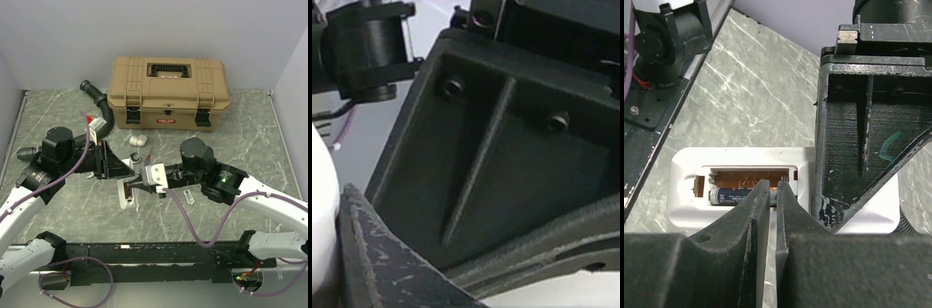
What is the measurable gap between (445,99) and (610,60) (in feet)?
0.15

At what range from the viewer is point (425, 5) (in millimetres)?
515

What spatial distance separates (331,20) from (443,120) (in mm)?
375

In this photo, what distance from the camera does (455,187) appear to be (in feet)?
0.55

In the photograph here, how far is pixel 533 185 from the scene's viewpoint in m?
0.17

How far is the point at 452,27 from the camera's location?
176 mm

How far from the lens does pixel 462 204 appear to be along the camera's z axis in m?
0.16

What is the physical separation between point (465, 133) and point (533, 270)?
0.04 meters

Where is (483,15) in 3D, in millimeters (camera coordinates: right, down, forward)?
(4, -39, 174)

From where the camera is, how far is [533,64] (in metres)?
0.17

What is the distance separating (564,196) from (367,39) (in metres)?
0.37

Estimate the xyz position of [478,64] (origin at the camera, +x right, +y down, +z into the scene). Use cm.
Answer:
(0.3, -2.4, 17.0)

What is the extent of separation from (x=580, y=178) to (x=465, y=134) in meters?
0.03

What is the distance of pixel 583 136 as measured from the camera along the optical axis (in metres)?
0.18

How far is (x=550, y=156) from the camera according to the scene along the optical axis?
17.5 centimetres

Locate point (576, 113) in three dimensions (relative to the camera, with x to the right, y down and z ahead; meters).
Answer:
(0.028, -0.011, 0.172)

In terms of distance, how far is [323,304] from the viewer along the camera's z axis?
0.10 m

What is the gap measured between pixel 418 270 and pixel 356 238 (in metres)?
0.01
